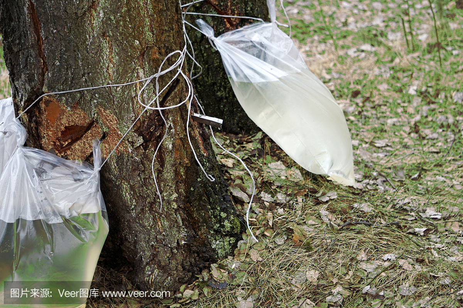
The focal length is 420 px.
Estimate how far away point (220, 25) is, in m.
1.040
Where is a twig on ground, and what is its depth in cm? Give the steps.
Position in the image: (369, 224)
Edges: (339, 227), (400, 224)
Size in pixels = sqrt((400 - 339)^2 + (227 - 224)^2) = 61 px
Actual size ≈ 13.3 cm
Distance from the camera = focal length * actual size / size in pixels = 420 * 13.3 / 61 = 91.6 cm
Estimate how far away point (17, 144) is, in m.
0.728
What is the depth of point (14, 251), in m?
0.697
